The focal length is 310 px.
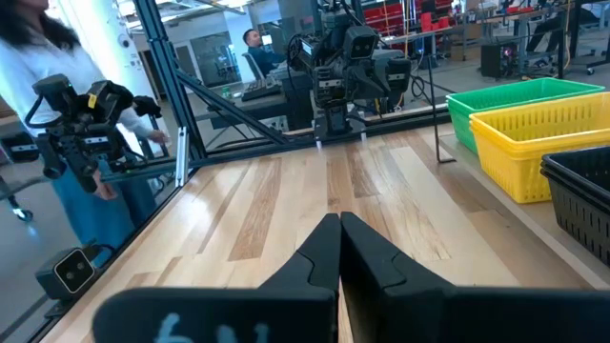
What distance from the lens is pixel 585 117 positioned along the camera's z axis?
14.93 inches

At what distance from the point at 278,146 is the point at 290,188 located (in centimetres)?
22.3

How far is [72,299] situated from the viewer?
0.395 m

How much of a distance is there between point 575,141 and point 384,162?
0.270 metres

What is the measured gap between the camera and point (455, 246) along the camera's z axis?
1.045 feet

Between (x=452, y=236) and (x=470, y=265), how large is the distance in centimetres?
4.5

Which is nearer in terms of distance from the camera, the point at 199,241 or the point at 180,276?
the point at 180,276

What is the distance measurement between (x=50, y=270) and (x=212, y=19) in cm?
293.9

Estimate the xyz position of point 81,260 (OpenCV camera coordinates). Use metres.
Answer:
(-0.319, 0.122, 0.423)

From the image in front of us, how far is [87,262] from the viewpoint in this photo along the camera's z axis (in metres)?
0.428

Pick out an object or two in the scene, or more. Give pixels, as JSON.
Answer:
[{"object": "person", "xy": [91, 76]}]

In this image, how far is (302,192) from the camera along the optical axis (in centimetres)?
49.4

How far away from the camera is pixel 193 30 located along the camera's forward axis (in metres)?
2.846

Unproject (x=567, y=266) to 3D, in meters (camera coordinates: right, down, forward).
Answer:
(0.228, 0.083, 0.268)

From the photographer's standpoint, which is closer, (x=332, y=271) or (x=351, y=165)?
(x=332, y=271)

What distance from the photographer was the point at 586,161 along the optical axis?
0.891 ft

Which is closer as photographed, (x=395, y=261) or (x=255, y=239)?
(x=395, y=261)

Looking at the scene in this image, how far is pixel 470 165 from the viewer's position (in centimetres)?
43.7
